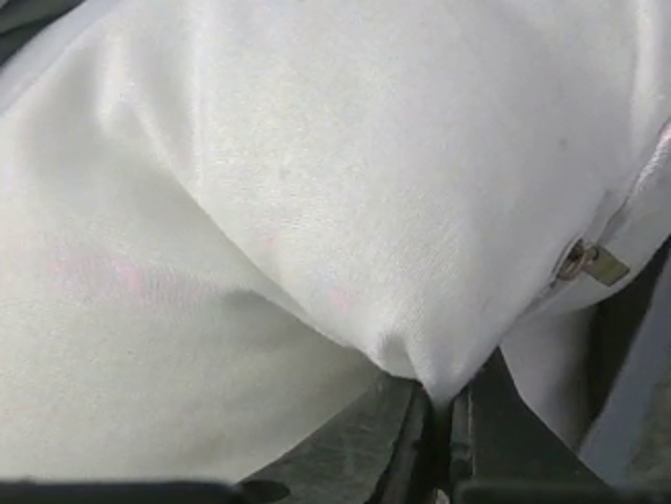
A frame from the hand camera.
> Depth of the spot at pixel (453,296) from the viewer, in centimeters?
approximately 11.3 centimeters
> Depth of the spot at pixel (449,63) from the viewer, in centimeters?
approximately 12.0 centimeters
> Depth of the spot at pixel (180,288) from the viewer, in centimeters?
approximately 14.5 centimeters
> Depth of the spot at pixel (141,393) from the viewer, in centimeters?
approximately 15.1 centimeters
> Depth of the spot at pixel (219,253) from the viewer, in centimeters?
approximately 13.9 centimeters
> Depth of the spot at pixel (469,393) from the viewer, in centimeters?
approximately 10.6 centimeters
